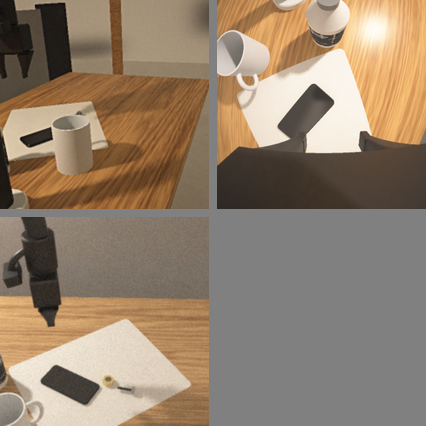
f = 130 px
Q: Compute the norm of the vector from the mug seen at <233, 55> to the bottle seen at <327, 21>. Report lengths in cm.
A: approx. 22.7 centimetres
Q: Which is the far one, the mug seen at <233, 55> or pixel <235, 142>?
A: pixel <235, 142>
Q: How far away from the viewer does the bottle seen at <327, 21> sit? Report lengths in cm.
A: approx. 16.1 centimetres
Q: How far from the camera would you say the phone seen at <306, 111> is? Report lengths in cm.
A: approx. 29.8 centimetres
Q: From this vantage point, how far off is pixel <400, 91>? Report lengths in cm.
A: approx. 29.1 centimetres
